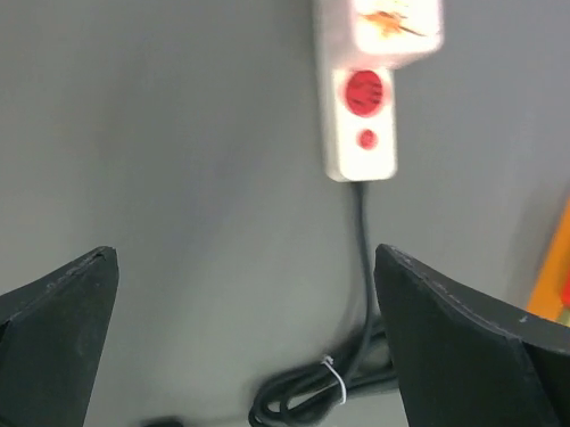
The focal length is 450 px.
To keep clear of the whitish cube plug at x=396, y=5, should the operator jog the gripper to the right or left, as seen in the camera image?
left
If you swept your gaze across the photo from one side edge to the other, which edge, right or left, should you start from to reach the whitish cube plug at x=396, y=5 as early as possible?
right
